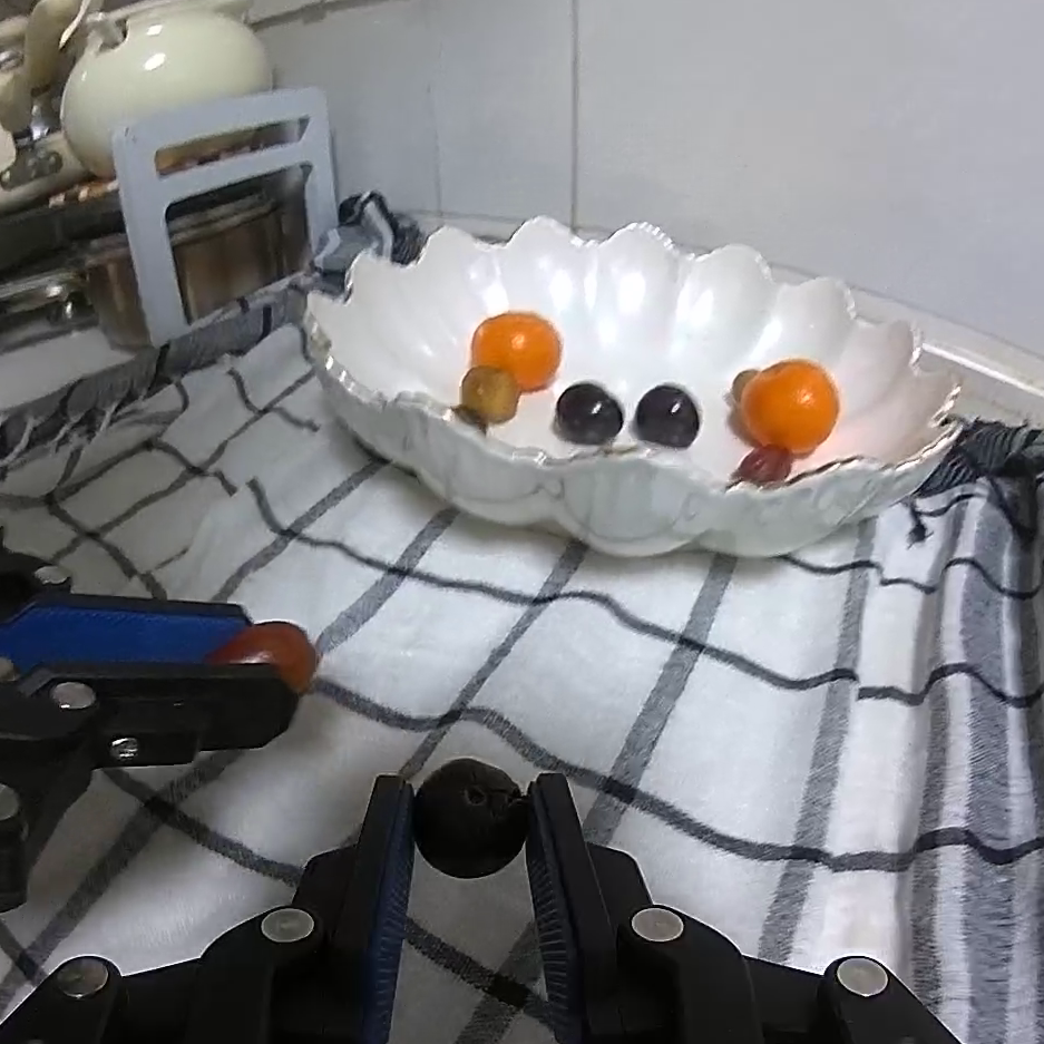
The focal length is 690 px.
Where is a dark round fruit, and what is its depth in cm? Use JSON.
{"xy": [468, 816], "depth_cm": 11.6}
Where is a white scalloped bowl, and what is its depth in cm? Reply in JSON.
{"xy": [641, 313], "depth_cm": 36.2}
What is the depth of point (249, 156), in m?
0.36
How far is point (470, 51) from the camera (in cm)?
34.9
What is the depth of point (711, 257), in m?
0.35
